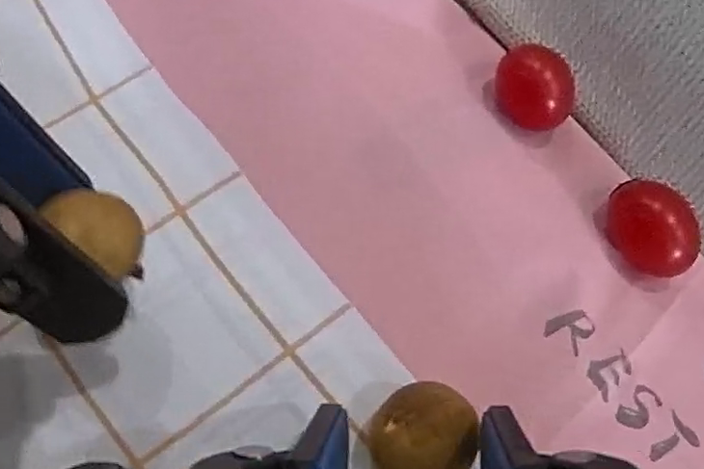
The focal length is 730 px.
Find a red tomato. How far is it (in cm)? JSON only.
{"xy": [649, 222], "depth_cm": 22.3}
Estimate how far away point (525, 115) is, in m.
0.24
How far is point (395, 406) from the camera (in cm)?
14.6
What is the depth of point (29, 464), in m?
0.14
